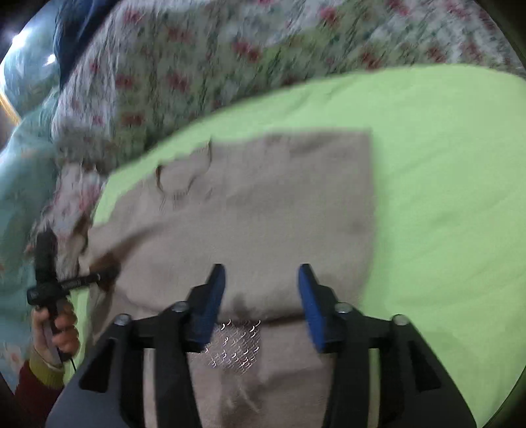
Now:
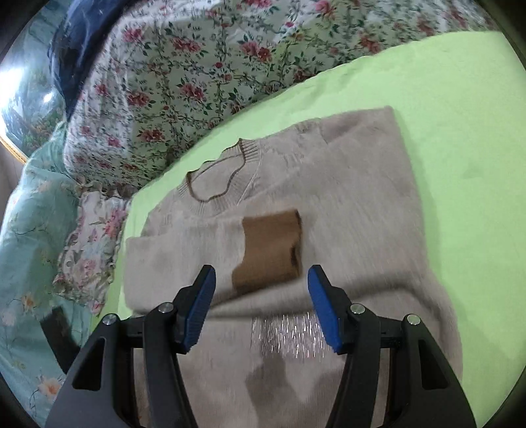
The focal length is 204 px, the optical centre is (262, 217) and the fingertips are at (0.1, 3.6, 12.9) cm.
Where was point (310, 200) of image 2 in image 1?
[261, 215]
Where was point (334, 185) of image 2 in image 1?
[288, 205]
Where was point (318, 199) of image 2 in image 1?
[269, 216]
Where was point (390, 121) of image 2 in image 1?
[362, 149]
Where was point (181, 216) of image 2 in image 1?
[145, 207]
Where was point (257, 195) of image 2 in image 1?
[214, 201]
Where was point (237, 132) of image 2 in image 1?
[212, 131]
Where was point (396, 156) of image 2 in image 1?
[359, 186]
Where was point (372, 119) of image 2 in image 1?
[343, 144]
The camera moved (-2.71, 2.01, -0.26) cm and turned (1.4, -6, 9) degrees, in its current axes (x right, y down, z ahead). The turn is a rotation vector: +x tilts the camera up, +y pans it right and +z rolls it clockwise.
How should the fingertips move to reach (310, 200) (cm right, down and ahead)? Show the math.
Match in image 1: (261, 215)
Lens distortion: small
Corrected for the turn = (261, 215) rotated by (-1.4, 6, -9) degrees = (282, 218)
Parallax in x = 282 − 310 = -28 px
Pixels from centre = 282 − 262 = 20 px
Depth = (focal length × move right − pixels from centre × move ahead) / parallax = (204 × (-2.71) − 20 × (-0.26)) / (-28) = (-552.84 − (-5.2)) / (-28) = -547.64 / (-28) = 19.6 cm
Right of the camera ≈ 4.7 cm
Down from the camera ≈ -1.8 cm
Offset = (right, down, depth) − fingertips = (4.7, -1.8, 19.6) − (0.1, 3.6, 12.9) = (4.6, -5.4, 6.7) cm
Is that point where the fingertips would close? no
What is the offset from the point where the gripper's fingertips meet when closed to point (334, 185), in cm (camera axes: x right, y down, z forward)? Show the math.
Match in image 1: (288, 205)
Lens distortion: too large to triangulate
Estimated depth ≈ 18.1 cm
Right of the camera ≈ 6.7 cm
Down from the camera ≈ -3.0 cm
Offset = (right, down, depth) − fingertips = (6.7, -3.0, 18.1) − (0.1, 3.6, 12.9) = (6.6, -6.6, 5.2) cm
Is that point where the fingertips would close? no
